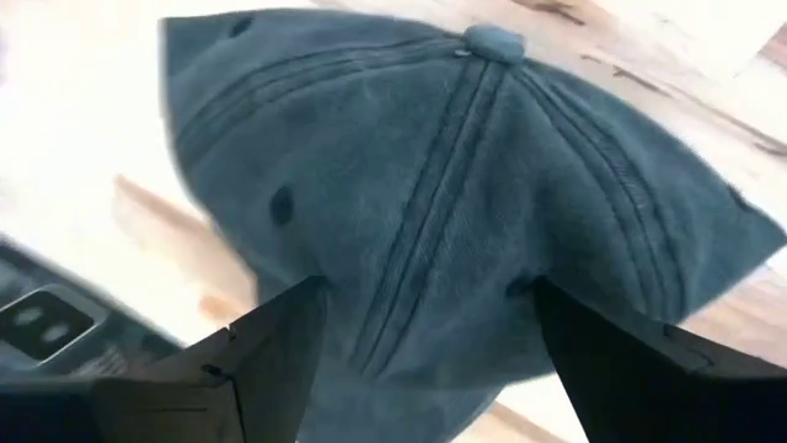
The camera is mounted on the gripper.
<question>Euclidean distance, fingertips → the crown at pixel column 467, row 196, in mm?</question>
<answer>28</answer>
